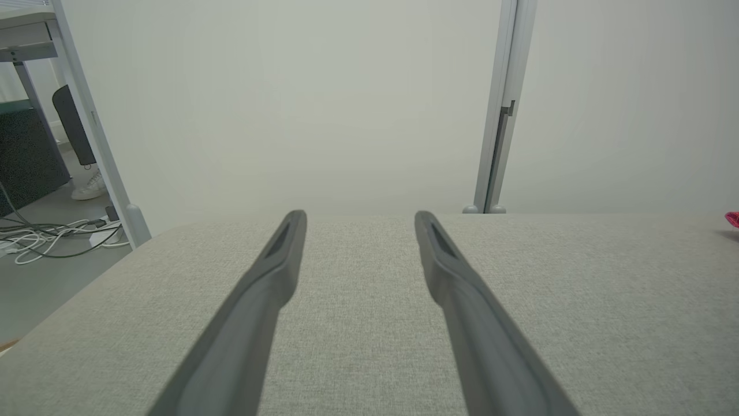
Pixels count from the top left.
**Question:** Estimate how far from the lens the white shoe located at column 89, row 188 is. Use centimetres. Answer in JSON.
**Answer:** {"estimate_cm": 174.9}

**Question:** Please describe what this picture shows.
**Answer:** The picture shows a grey two-fingered gripper over a pale, fabric-like surface in front of white panels with metal framing, with cables and a white shoe visible on the floor to the left.

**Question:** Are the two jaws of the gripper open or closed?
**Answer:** The two jaws of the gripper are open.

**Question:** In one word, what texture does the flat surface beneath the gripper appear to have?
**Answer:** Woven

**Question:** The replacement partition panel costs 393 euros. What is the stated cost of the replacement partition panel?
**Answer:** The replacement partition panel costs 393 euros.

